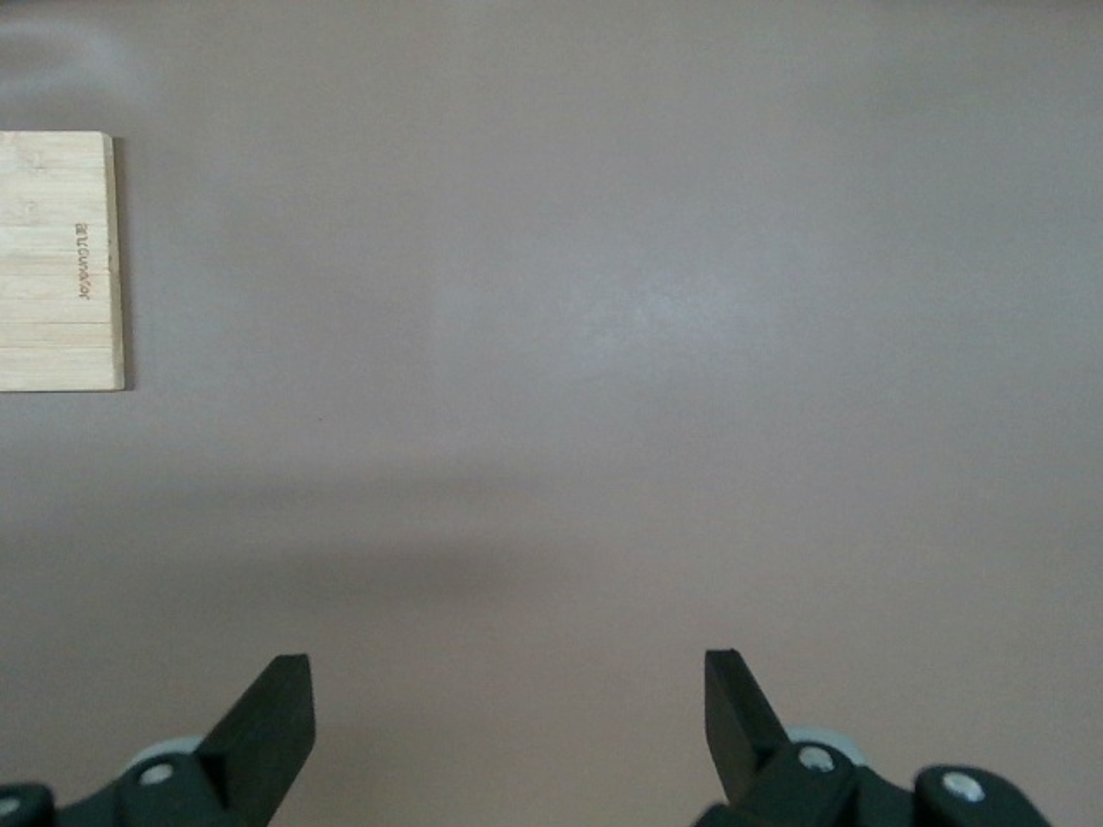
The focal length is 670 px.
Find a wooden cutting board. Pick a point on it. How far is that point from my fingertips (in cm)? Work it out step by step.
Where the fingertips would meet: at (511, 659), depth ≈ 16.4 cm
Wooden cutting board: at (59, 245), depth ≈ 61.2 cm
Ahead = object depth − fingertip depth = 61.2 − 16.4 = 44.8 cm
Right of the fingertips ≈ -44.9 cm
Down from the fingertips ≈ -21.8 cm
Total distance = √(ahead² + right² + down²) = √(44.8² + (-44.9)² + (-21.8)²) = 67.1 cm
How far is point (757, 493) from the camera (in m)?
0.66
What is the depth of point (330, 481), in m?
0.65
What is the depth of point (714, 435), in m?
0.65
